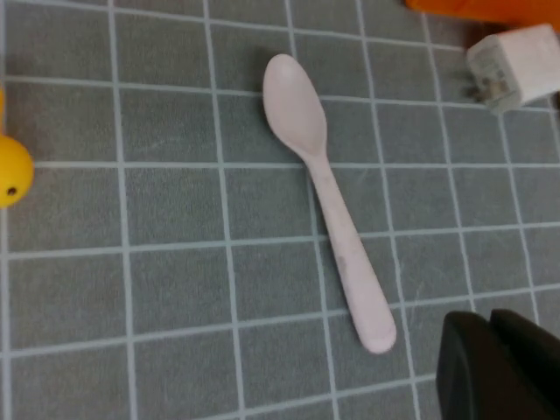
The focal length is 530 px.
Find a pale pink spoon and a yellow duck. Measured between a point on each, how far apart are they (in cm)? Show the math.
Pale pink spoon: at (325, 197), depth ≈ 28.1 cm
Yellow duck: at (13, 171), depth ≈ 21.1 cm
Offset across the image ≈ 13.0 cm
Depth offset = 28.1 − 21.1 = 7.0 cm
Straight-line distance = √(offset across the image² + depth offset²) = √(13.0² + 7.0²) = 14.8 cm
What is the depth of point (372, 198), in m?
0.306
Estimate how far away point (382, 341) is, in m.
0.280
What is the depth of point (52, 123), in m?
0.246
